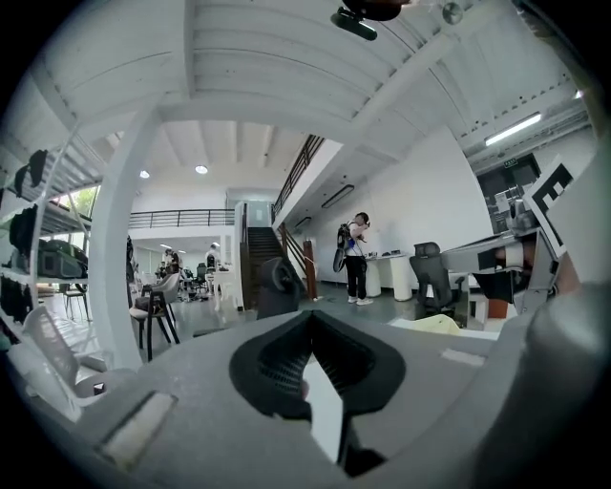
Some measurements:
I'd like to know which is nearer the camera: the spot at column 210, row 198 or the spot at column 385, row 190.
The spot at column 385, row 190
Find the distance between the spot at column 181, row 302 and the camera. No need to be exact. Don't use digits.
Two hundred sixty-six centimetres
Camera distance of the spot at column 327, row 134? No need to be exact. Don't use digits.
One hundred fifty-six centimetres
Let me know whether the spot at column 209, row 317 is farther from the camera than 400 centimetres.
Nope
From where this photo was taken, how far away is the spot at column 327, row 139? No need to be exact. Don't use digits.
Two hundred six centimetres
